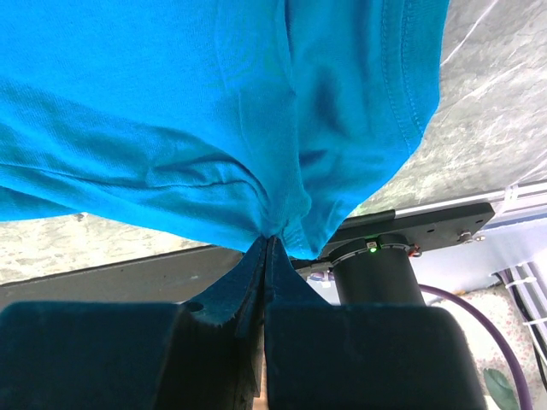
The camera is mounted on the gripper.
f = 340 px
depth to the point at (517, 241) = 37 centimeters.
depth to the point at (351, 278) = 25 centimeters.
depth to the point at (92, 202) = 16 centimeters.
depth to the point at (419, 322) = 3 centimeters.
